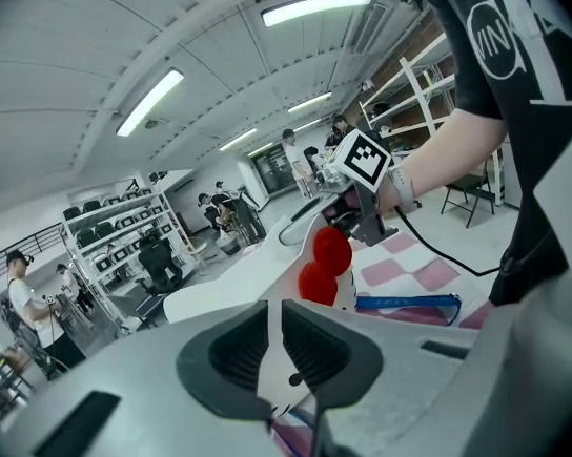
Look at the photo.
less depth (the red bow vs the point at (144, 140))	red bow
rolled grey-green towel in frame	N
